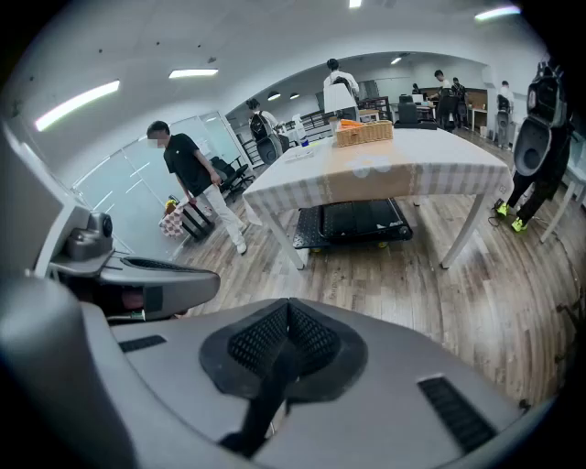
**Question:** Which sits closer to the camera, the point at (164,195) or the point at (308,295), in this frame?
**Answer:** point at (308,295)

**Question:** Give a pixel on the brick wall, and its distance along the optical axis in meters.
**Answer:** not found

